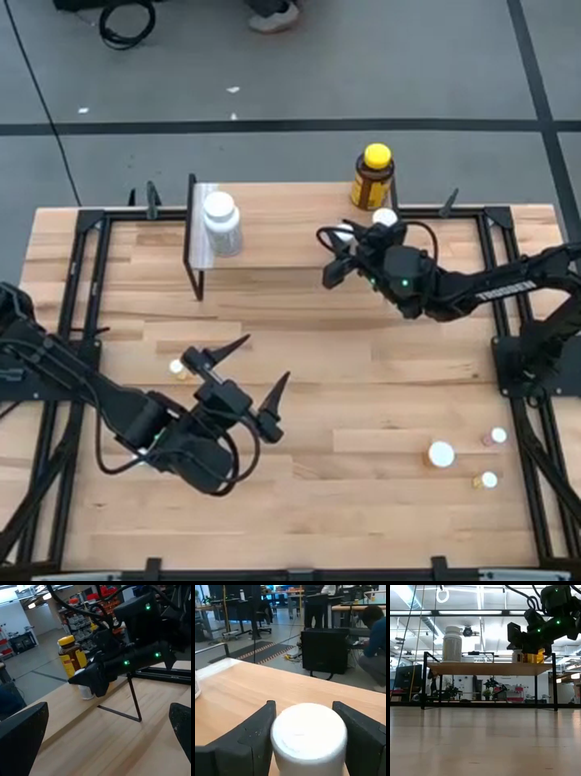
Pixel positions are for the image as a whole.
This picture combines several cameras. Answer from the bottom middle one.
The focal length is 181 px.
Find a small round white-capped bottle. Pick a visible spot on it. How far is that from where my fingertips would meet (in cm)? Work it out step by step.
Where the fingertips would meet: at (307, 707), depth: about 10.9 cm
Small round white-capped bottle: at (308, 733), depth: about 7.7 cm
Ahead = object depth - fingertip depth = 7.7 - 10.9 = -3.2 cm
Right of the fingertips: about -0.3 cm
Down from the fingertips: about 0.6 cm
Straight-line distance = sqrt(ahead^2 + right^2 + down^2) = sqrt((-3.2)^2 + (-0.3)^2 + 0.6^2) = 3.3 cm
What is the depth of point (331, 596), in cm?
267.0
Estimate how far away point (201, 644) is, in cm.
415.0
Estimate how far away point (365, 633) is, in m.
2.23
